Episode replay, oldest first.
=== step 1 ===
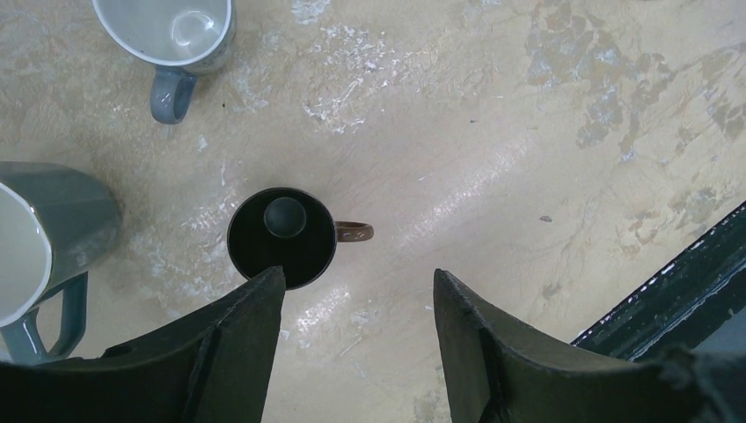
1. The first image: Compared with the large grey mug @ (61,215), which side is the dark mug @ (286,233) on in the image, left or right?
right
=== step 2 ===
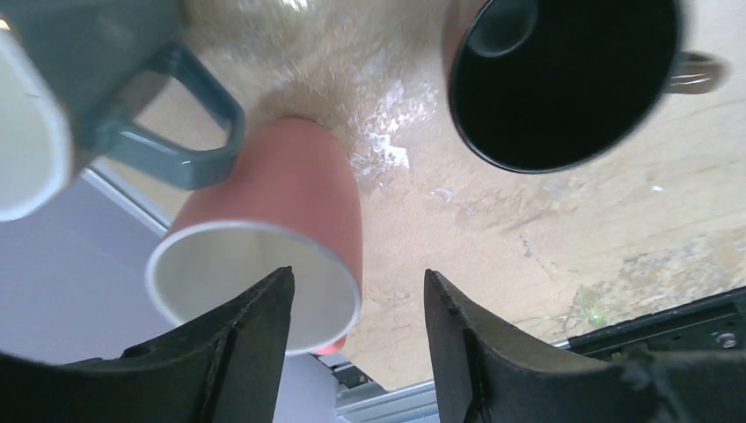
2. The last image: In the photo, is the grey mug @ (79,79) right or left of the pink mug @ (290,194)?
left
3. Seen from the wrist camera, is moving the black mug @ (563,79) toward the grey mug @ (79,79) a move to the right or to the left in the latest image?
left
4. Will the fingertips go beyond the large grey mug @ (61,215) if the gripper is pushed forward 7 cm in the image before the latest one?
yes
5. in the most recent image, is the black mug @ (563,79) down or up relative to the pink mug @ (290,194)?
up
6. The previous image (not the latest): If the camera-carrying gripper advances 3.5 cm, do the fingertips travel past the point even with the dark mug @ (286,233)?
no
